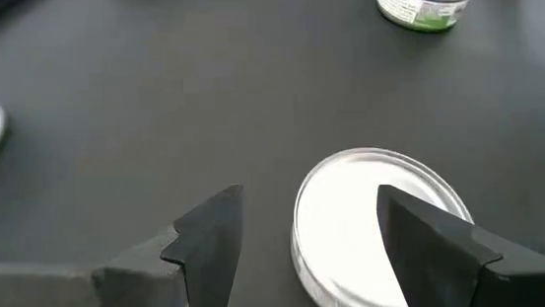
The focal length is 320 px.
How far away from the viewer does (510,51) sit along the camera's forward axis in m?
0.288

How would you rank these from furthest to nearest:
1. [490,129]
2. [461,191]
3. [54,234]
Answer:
1. [490,129]
2. [461,191]
3. [54,234]

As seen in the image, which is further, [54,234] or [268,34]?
[268,34]

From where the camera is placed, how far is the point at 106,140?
21.2cm

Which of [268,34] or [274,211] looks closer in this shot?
[274,211]

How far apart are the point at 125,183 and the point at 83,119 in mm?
65

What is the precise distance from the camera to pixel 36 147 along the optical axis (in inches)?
8.14

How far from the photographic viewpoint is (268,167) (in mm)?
204

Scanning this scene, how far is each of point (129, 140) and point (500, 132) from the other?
0.861 ft

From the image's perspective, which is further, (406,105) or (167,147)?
(406,105)

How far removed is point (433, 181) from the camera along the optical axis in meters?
0.157

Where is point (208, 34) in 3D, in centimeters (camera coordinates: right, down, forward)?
(-5.7, -10.6, 28.4)

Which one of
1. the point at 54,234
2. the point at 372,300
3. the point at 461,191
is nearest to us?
the point at 372,300

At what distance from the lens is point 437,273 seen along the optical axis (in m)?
0.071

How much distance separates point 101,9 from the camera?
0.986 feet

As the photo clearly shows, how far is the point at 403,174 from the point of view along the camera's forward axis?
0.528ft

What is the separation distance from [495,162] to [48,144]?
29.7 cm

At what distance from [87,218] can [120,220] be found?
0.062ft

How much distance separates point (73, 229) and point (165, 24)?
196mm

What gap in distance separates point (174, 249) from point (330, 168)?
0.361 feet

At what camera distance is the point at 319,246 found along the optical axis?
13.7 cm

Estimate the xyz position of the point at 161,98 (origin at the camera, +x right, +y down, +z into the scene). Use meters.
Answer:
(-0.082, -0.041, 0.236)

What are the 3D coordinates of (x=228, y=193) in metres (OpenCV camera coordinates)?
(-0.013, 0.012, 0.098)
